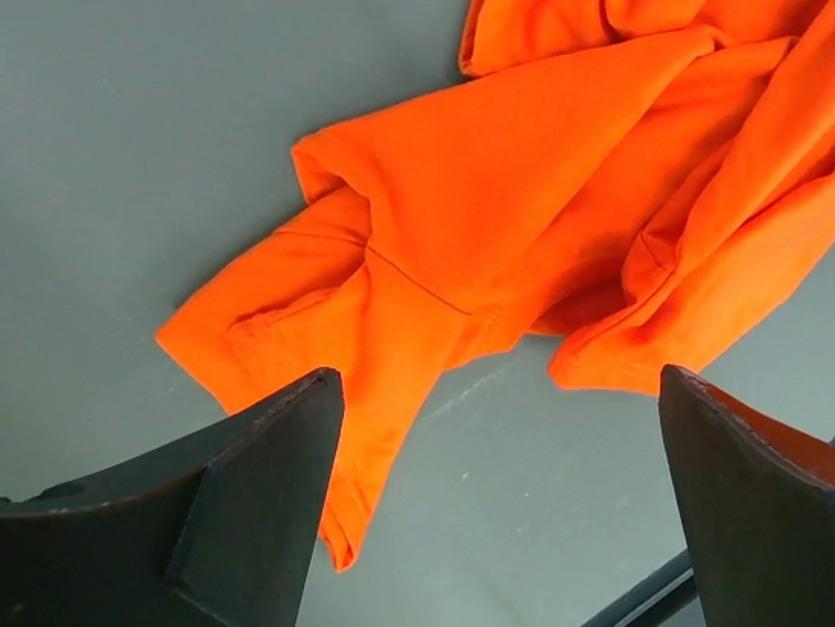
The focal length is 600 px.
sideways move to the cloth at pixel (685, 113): 79 millimetres right.
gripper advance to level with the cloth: 144 millimetres.
